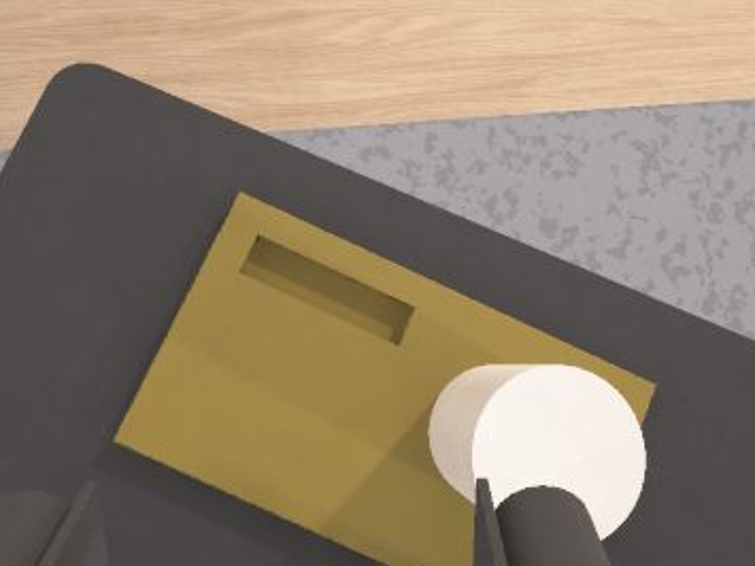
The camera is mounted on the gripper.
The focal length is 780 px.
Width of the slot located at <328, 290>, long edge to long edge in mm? About 12 millimetres.
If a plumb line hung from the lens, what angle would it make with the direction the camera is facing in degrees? About 8°.
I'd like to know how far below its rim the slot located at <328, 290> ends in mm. About 8 millimetres.
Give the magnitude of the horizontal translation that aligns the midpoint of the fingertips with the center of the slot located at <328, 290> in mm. About 42 millimetres.
